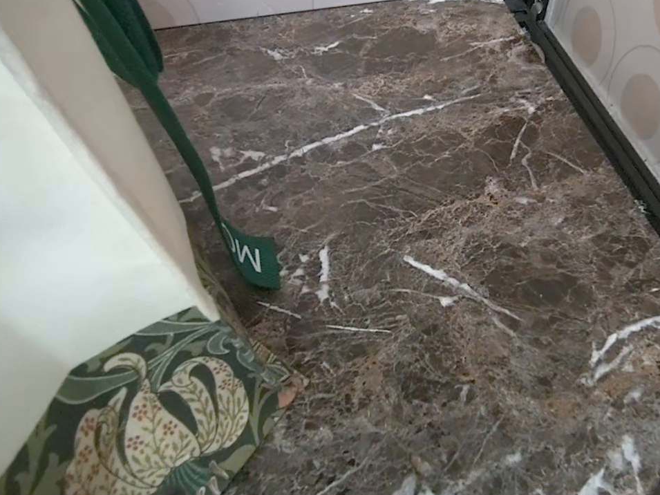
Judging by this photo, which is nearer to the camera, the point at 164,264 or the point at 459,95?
the point at 164,264

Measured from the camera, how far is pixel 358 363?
0.893 ft

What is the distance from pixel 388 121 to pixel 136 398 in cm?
26.0

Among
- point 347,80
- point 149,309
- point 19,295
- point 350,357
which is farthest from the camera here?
point 347,80

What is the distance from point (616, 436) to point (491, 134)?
226mm

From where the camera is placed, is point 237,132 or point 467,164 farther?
point 237,132

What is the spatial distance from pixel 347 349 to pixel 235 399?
0.066 metres

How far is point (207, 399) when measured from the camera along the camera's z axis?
0.242 metres

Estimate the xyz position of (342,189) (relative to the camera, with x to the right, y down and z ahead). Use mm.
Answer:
(12, -40, 346)

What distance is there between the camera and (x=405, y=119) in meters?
0.382

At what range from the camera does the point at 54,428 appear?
7.83 inches

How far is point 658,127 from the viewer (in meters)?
0.366

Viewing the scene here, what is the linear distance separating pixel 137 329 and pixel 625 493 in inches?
9.44

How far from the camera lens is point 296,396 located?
0.873 ft

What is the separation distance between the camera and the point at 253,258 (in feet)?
1.026

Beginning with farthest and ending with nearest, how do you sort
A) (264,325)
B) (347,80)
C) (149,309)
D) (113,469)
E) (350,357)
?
(347,80) → (264,325) → (350,357) → (113,469) → (149,309)

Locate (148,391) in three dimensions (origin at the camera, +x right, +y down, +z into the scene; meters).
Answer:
(-0.078, 0.060, 0.227)

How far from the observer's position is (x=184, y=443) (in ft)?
0.770

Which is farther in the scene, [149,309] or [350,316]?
[350,316]

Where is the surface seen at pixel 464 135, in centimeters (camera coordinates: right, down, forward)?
(11.0, -8.5, 36.2)

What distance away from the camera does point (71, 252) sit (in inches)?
6.61

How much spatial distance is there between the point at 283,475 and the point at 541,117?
31.3 centimetres

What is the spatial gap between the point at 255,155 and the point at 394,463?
0.778 feet
